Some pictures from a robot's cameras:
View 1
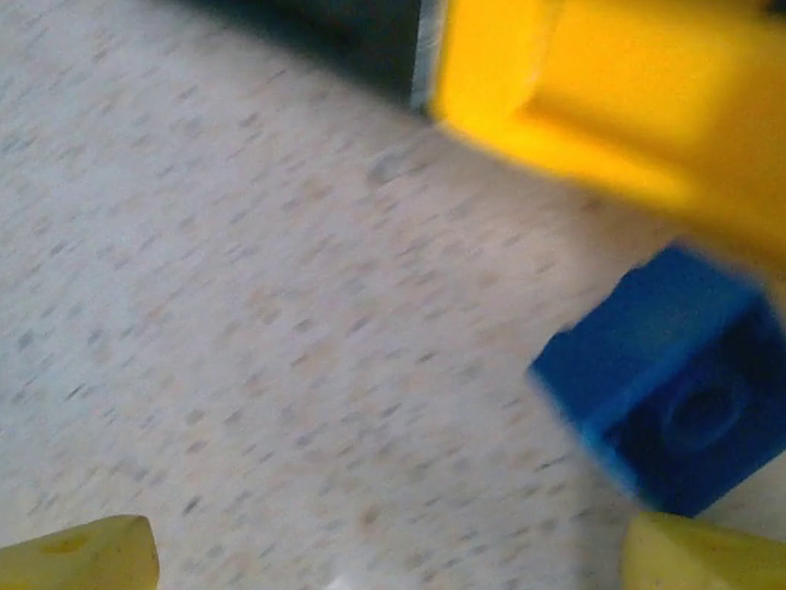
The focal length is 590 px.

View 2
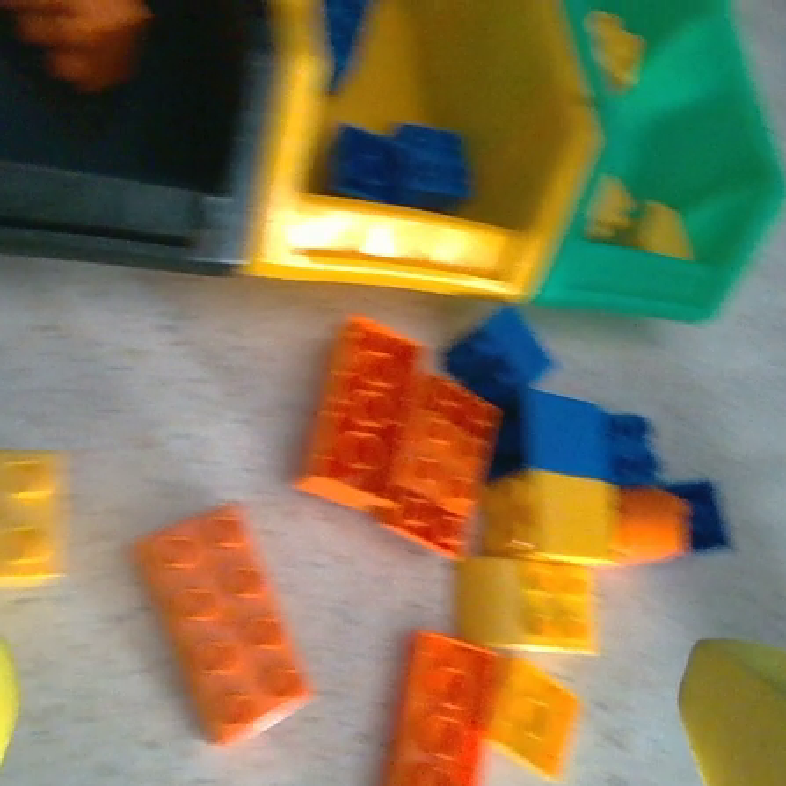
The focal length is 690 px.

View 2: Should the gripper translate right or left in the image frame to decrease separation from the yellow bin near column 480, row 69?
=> right
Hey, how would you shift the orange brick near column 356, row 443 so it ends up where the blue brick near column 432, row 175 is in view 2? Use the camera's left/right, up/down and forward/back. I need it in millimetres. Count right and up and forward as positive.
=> [+33, +108, +42]
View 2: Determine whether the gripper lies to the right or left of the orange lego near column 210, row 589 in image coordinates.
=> right
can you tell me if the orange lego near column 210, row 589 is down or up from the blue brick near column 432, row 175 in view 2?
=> down
